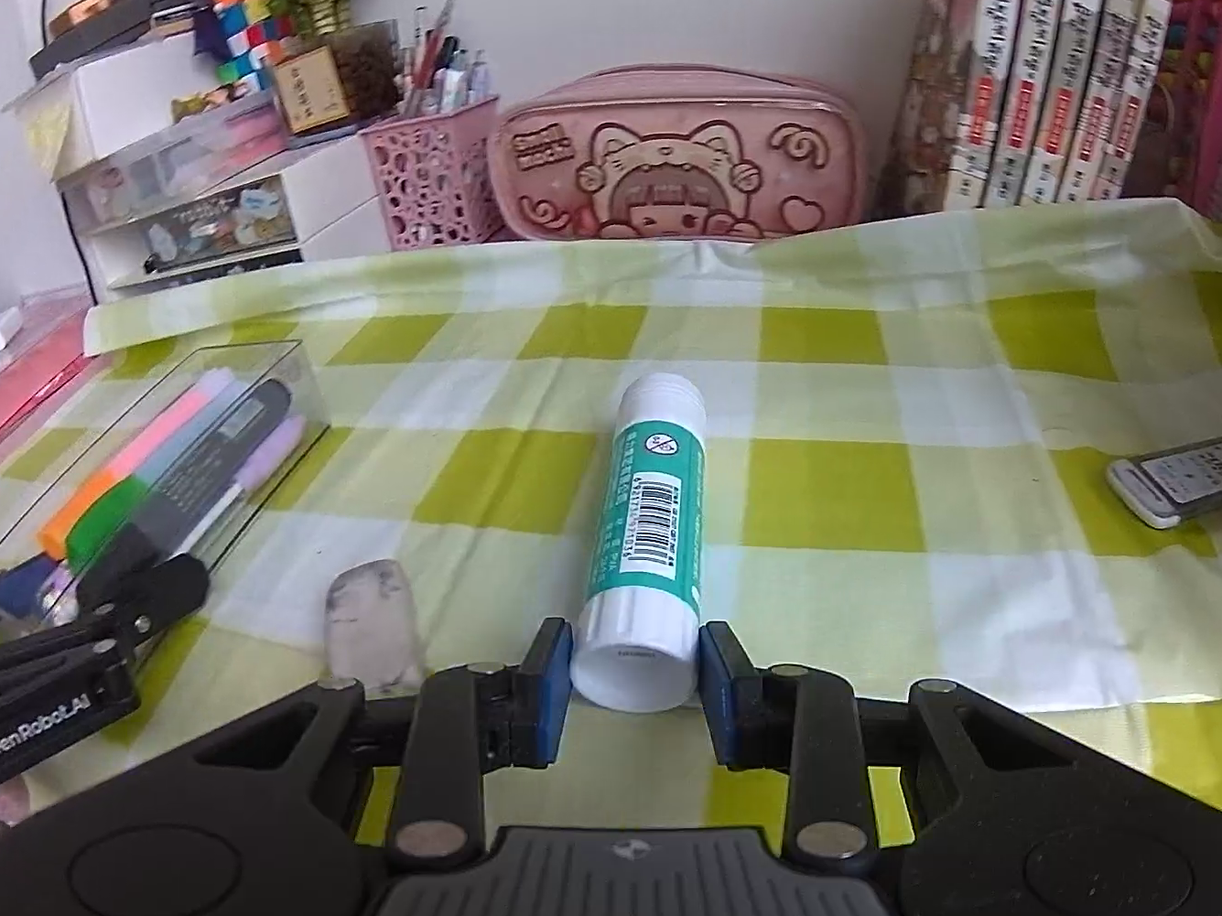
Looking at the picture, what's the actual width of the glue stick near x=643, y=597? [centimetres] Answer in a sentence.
To fit around the glue stick near x=643, y=597, the fingers should spread 2.4 centimetres.
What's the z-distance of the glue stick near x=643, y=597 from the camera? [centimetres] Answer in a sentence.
The glue stick near x=643, y=597 appears at a camera distance of 14.0 centimetres.
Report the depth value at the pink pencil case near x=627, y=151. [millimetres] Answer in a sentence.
Relative to the camera, the pink pencil case near x=627, y=151 sits at a depth of 350 millimetres.
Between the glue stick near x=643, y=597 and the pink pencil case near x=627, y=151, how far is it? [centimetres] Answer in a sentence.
The actual distance between the pink pencil case near x=627, y=151 and the glue stick near x=643, y=597 is close to 29.5 centimetres.
